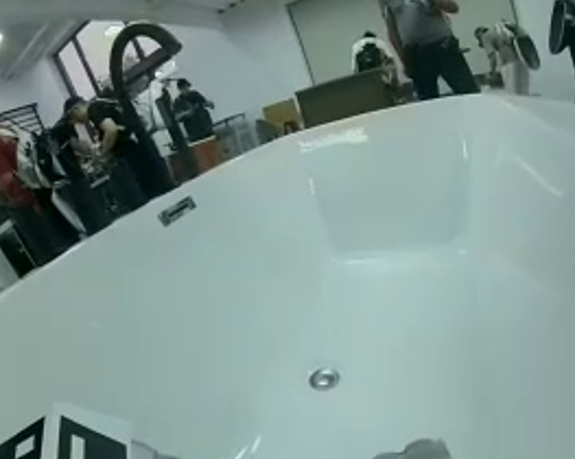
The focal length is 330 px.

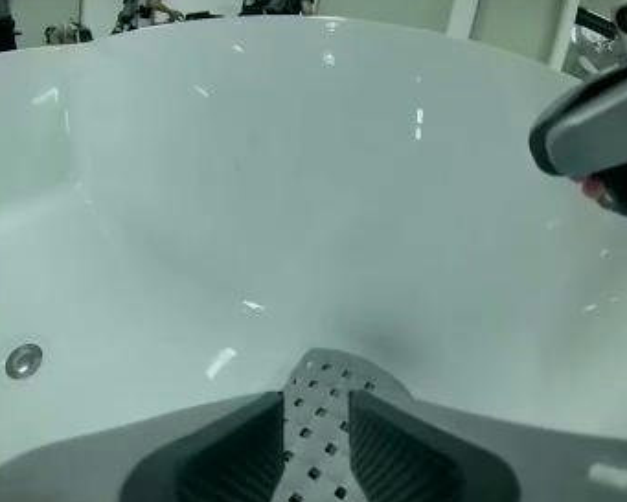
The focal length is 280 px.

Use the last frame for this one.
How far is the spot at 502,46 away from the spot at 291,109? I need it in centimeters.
Somewhere around 294.7 centimeters.
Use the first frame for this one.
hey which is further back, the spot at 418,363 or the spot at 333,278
the spot at 333,278
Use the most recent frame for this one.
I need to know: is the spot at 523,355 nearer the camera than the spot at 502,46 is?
Yes
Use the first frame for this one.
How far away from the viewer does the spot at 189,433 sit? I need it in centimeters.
The depth is 47.7 centimeters.
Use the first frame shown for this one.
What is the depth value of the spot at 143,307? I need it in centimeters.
Close to 48.9 centimeters.
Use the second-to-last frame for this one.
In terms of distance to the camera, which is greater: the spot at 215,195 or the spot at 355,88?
Probably the spot at 355,88.
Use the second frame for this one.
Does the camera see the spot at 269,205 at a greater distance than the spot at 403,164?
Yes
